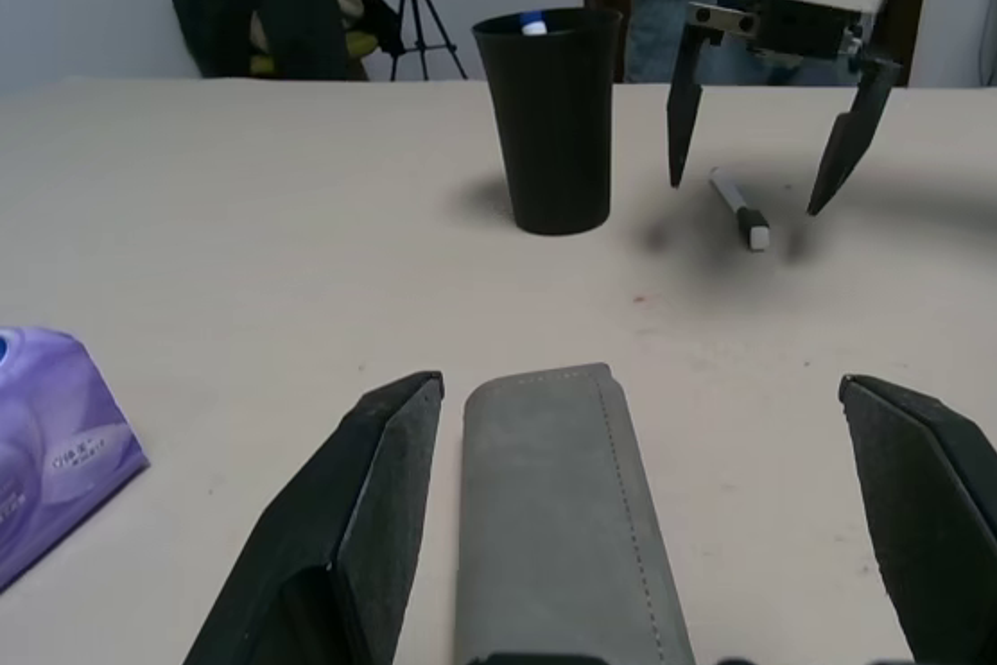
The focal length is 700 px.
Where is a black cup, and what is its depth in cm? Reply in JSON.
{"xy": [551, 79], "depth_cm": 35.7}
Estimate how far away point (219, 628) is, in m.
0.065
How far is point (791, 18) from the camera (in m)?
0.299
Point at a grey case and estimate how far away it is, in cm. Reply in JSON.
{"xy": [563, 563], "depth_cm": 18.4}
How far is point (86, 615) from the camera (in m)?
0.212
